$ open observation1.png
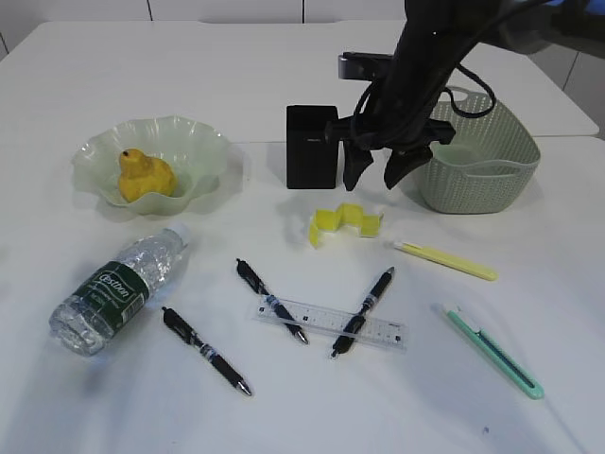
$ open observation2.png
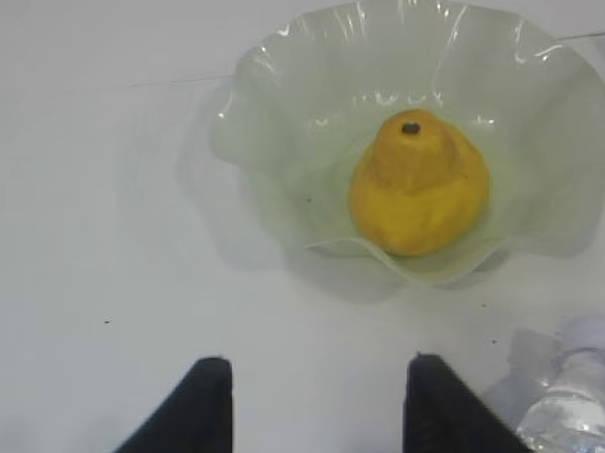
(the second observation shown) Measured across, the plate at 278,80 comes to 210 mm.
